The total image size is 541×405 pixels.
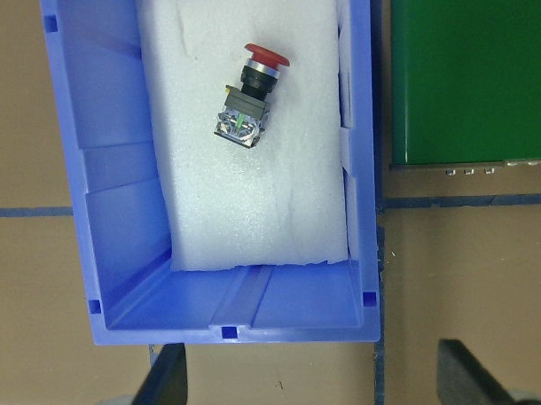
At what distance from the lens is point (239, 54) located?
1.155 ft

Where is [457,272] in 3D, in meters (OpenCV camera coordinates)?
(0.177, 0.067, 0.387)

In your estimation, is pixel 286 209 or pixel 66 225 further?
pixel 66 225

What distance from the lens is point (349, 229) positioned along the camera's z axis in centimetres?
33.6

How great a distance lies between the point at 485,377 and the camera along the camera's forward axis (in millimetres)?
116

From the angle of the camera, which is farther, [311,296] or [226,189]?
[226,189]

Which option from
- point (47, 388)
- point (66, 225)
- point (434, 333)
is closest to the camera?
point (434, 333)

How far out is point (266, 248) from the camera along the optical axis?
376mm

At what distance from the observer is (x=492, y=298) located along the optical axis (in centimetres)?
38.7

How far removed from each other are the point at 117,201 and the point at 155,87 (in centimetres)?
11.3

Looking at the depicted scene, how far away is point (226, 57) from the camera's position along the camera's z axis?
0.354 metres

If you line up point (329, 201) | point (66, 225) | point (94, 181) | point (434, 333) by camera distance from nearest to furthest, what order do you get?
point (94, 181)
point (329, 201)
point (434, 333)
point (66, 225)

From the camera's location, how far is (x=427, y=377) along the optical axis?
1.346ft

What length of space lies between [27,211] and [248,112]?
10.52 inches

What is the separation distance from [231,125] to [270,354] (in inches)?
9.51

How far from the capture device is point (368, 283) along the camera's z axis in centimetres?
26.2

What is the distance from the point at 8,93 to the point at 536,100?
1.526 feet

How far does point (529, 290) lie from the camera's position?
1.252ft

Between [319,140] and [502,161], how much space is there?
0.142 meters

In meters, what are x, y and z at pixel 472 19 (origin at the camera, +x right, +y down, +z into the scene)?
(0.142, -0.129, 0.285)

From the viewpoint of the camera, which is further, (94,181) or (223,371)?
(223,371)

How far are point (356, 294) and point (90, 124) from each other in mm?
223

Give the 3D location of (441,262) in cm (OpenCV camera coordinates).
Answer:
(16.2, 5.7, 38.7)
